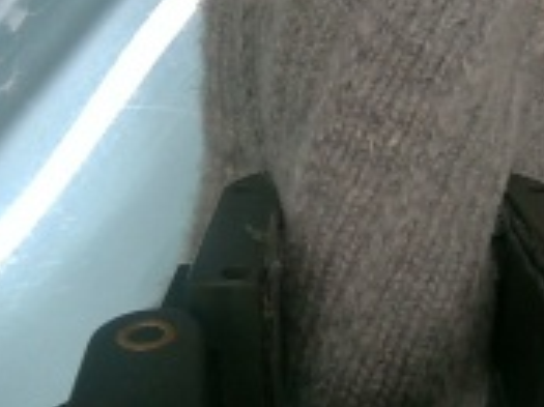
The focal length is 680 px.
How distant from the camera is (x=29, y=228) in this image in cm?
15.1

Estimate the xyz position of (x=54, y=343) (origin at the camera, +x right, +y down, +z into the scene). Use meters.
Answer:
(-0.047, 0.031, 0.150)

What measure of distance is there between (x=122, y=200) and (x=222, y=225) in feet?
0.20

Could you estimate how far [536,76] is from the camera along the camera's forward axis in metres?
0.11

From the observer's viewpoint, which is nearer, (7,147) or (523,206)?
(523,206)

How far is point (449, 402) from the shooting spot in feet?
0.28

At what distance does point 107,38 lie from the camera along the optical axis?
14.8 cm

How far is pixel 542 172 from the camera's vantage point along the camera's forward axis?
0.373 ft

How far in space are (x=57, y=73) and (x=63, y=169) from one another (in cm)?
2.0

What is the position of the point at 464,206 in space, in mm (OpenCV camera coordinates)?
(26, 0, 87)

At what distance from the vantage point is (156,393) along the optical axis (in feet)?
0.21

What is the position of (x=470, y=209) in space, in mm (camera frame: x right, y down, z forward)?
(26, 1, 87)

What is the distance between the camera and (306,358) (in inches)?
3.48

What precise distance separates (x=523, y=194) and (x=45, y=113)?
0.10 meters

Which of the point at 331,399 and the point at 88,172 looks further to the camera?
the point at 88,172

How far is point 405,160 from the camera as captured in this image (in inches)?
3.44

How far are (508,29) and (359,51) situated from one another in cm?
2.1

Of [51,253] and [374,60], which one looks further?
[51,253]

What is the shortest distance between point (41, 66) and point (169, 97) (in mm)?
28

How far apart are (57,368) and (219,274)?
3.36 inches

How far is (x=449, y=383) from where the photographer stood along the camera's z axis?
3.37 inches
